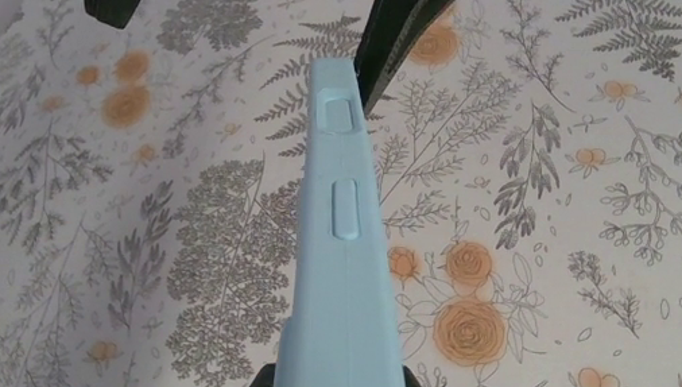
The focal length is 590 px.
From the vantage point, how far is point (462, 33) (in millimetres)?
433

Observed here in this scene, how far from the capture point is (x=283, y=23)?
0.47 m

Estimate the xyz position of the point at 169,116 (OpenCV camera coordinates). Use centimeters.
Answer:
(-13.1, -5.8, 43.8)

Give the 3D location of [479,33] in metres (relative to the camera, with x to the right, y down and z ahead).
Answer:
(0.102, -0.118, 0.431)

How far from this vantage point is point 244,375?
0.34m

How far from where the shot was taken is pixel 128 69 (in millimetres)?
468

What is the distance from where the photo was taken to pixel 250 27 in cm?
47.1

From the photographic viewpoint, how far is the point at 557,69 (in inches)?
15.98

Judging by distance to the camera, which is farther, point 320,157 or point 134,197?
point 134,197

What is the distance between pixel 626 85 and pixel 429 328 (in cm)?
21.2

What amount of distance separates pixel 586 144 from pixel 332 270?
1.099ft

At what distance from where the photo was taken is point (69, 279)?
38.3 centimetres

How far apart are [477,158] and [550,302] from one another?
102mm

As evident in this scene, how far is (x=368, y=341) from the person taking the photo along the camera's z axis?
0.07 metres

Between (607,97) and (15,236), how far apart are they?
418 millimetres

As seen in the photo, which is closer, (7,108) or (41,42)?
(7,108)

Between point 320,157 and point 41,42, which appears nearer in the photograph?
point 320,157

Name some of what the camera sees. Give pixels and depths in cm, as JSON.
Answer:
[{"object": "pale blue rubbery phone case", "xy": [345, 312], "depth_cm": 7.6}]
